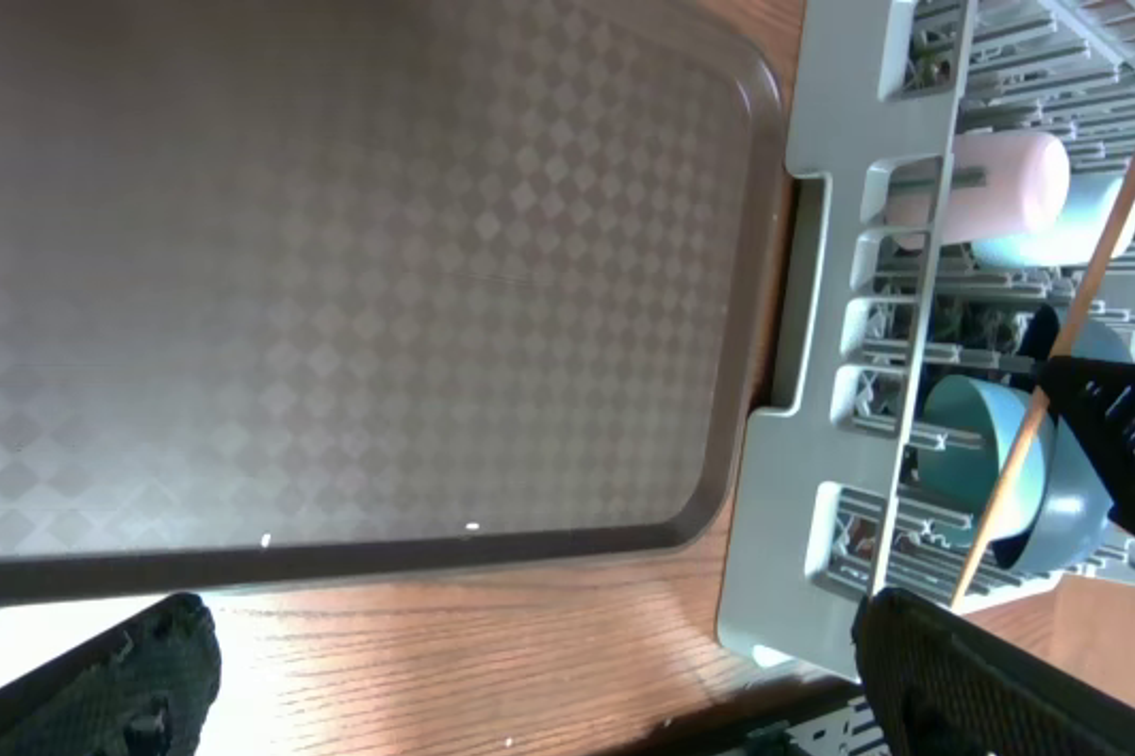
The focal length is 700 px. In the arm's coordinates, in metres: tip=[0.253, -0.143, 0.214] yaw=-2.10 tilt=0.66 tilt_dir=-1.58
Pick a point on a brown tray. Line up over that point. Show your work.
Brown tray: pixel (309, 263)
Going straight down, the gripper lands at: (218, 400)
Error right in the picture ~ 0.038 m
Error up in the picture ~ 0.056 m
Picture right, in the arm's axes = (cos(yaw), sin(yaw)) = (cos(-2.10), sin(-2.10)) = (-0.505, -0.863)
Picture up, in the arm's axes = (-sin(yaw), cos(yaw)) = (0.863, -0.505)
Move = error right * picture right + error up * picture up = 0.038 * (-0.505, -0.863) + 0.056 * (0.863, -0.505) = (0.029, -0.061) m
Target = tip + move = (0.253, -0.143) + (0.029, -0.061) = (0.282, -0.204) m
Length of the move = sqrt(0.029**2 + (-0.061)**2) = 0.068 m
Lined up before moving (within 0.02 m)? 0.068 >= 0.02, so no
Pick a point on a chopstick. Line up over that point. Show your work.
Chopstick: pixel (1001, 503)
Going straight down, the gripper lands at: (218, 400)
Error right in the picture ~ 0.401 m
Error up in the picture ~ -0.077 m
Picture right, in the arm's axes = (cos(yaw), sin(yaw)) = (cos(-2.10), sin(-2.10)) = (-0.505, -0.863)
Picture up, in the arm's axes = (-sin(yaw), cos(yaw)) = (0.863, -0.505)
Move = error right * picture right + error up * picture up = 0.401 * (-0.505, -0.863) + (-0.077) * (0.863, -0.505) = (-0.269, -0.307) m
Target = tip + move = (0.253, -0.143) + (-0.269, -0.307) = (-0.016, -0.450) m
Length of the move = sqrt((-0.269)**2 + (-0.307)**2) = 0.408 m
Lined up before moving (within 0.02 m)? 0.408 >= 0.02, so no
